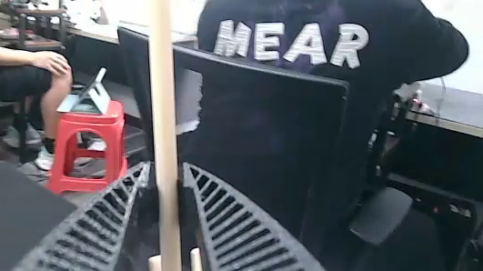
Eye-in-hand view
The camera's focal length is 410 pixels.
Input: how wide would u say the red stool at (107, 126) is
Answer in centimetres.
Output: Around 26.9 centimetres
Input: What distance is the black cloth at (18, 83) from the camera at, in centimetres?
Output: Around 172.3 centimetres
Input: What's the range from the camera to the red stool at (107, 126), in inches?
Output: Around 65.7 inches
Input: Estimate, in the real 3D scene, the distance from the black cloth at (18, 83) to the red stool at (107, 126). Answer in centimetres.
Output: Around 42.4 centimetres
